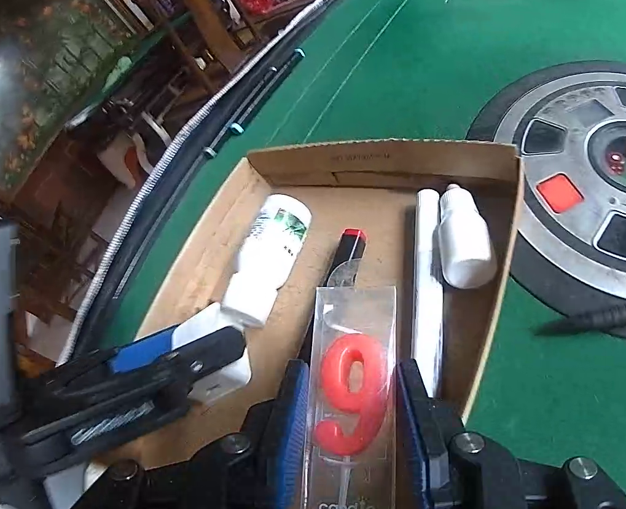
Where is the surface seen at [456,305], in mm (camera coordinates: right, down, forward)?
(69, 25, 173)

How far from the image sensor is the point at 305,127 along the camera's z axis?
1.105 ft

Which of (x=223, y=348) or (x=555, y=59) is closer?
(x=223, y=348)

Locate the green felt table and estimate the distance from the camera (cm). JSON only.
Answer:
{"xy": [416, 58], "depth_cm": 31.9}

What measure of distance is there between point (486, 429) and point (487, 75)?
26.2cm

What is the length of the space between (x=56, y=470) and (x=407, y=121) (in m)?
0.30

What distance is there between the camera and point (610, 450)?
0.345 feet

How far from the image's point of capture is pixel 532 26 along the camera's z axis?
270 millimetres

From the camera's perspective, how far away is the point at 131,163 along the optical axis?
7.813ft

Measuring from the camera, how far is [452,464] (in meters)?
0.07

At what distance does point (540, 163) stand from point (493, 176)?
0.146ft

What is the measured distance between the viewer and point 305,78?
401 mm

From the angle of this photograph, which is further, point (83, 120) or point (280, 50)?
point (83, 120)

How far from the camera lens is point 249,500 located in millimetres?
64

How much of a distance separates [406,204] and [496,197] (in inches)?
2.17

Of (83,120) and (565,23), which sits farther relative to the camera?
(83,120)

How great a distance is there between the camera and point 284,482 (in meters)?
0.07

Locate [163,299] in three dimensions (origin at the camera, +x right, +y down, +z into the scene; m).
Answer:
(-0.101, 0.029, 0.241)
